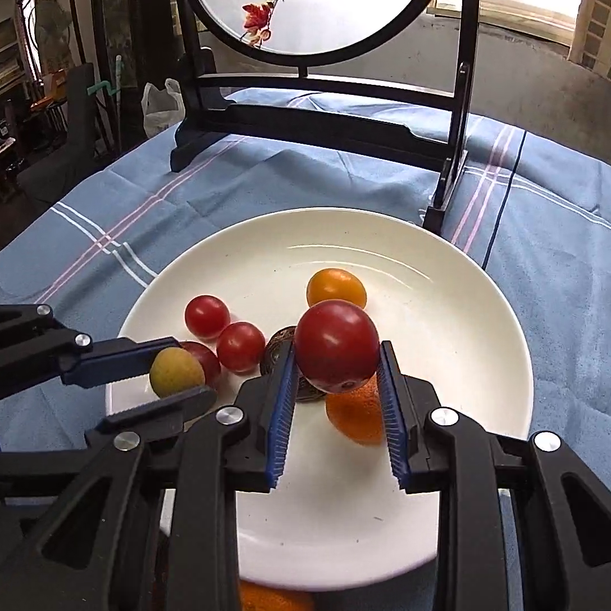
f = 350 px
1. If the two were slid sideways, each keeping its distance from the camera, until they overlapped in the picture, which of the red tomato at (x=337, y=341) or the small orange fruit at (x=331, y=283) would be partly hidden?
The small orange fruit
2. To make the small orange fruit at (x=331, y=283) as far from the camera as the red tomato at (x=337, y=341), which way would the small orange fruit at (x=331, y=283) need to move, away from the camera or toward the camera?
Toward the camera
